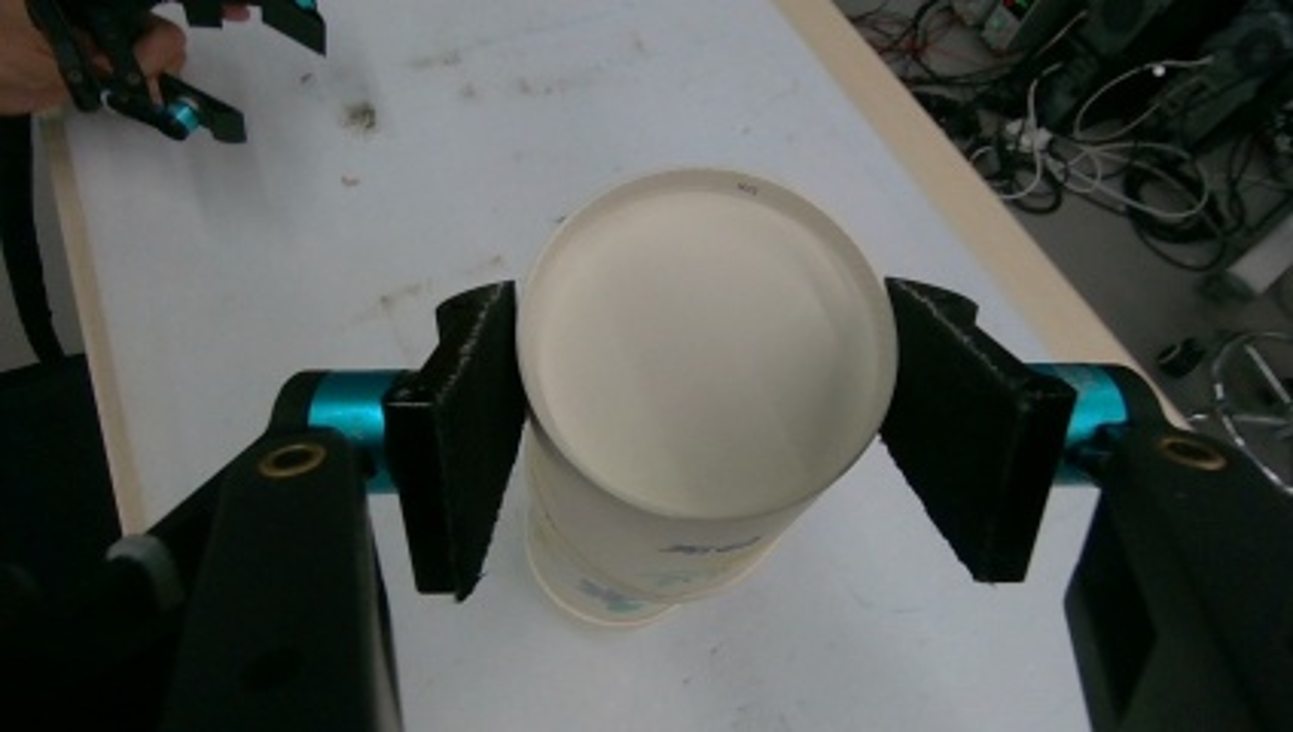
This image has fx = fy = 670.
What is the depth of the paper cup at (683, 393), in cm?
9.9
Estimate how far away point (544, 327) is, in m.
0.10
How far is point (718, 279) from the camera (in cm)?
10.5
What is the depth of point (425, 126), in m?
0.44
